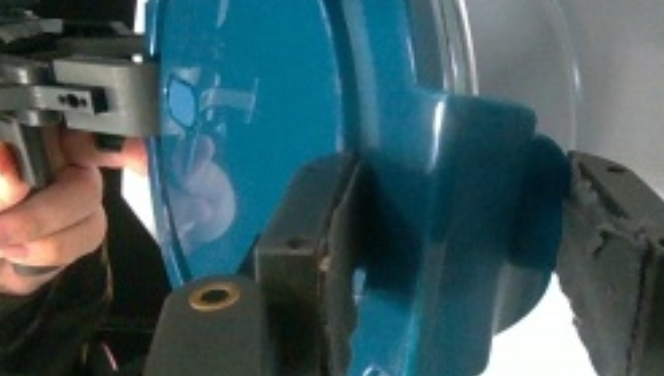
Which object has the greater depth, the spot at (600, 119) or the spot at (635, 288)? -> The spot at (600, 119)
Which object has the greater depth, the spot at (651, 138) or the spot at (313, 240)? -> The spot at (651, 138)
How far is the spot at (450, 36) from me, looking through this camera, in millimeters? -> Roughly 84 millimetres
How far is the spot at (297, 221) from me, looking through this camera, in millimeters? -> Roughly 75 millimetres
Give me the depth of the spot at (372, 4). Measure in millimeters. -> Roughly 85 millimetres
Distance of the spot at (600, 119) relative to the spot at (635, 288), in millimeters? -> Roughly 76 millimetres
